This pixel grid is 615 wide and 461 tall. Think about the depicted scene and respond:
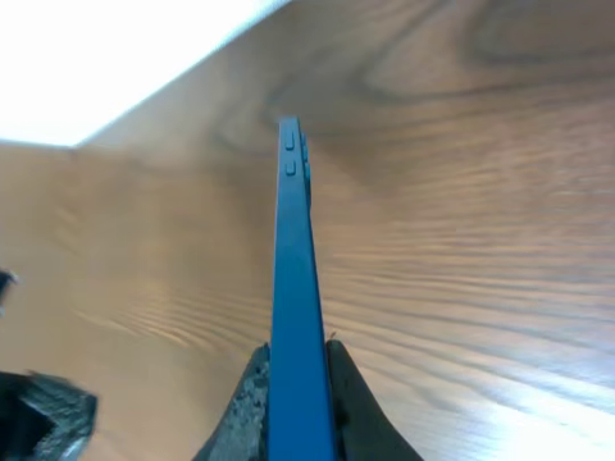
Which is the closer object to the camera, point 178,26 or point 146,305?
point 178,26

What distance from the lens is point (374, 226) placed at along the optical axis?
0.327m

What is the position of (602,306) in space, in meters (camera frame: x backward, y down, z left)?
(-0.230, 0.041, -0.159)

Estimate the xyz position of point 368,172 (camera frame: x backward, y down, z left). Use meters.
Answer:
(-0.331, -0.046, -0.048)

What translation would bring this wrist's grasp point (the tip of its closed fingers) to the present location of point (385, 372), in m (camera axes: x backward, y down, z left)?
(-0.227, 0.074, -0.064)

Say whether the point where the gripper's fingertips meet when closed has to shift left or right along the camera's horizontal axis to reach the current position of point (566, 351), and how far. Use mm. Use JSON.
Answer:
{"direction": "right", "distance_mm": 152}

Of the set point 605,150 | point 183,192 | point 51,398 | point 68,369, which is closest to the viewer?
point 51,398

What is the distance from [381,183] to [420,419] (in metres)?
0.175

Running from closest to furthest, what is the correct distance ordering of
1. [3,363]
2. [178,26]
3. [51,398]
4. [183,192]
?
[51,398] < [178,26] < [183,192] < [3,363]

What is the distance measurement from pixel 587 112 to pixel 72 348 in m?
0.903

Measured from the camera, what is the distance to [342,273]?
34.9 cm

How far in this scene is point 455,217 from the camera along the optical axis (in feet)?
0.932

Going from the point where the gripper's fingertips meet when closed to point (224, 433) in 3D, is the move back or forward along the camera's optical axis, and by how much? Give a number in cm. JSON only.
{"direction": "back", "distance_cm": 3.4}

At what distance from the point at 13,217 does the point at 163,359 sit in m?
0.449

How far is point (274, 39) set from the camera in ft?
1.316

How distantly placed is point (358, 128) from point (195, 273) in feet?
0.905

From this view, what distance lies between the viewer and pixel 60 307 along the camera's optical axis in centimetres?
80.0

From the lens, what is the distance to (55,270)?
2.611ft

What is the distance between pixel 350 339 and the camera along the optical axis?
1.130ft

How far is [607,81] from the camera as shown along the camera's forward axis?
0.227 meters

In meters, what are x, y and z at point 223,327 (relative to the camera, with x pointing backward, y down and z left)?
(-0.462, 0.108, 0.094)

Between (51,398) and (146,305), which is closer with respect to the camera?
(51,398)

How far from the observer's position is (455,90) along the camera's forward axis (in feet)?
0.929

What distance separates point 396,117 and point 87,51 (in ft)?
1.207

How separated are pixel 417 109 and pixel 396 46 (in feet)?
0.172

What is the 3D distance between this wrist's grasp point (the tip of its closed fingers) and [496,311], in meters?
0.213

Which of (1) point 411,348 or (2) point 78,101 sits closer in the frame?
(1) point 411,348
